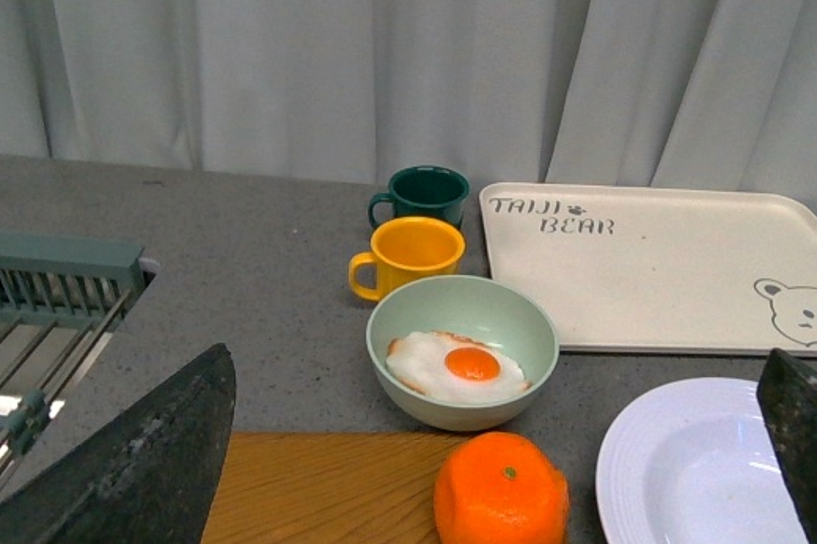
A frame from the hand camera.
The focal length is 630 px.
The orange at (500, 491), left of the hand or right of it?
right

up or down in the picture so the gripper points at the orange at (500, 491)
down

find the forward offset of the orange at (500, 491) from the fingertips along the gripper's pointing direction
Measure in cm. Digits only.
13.8

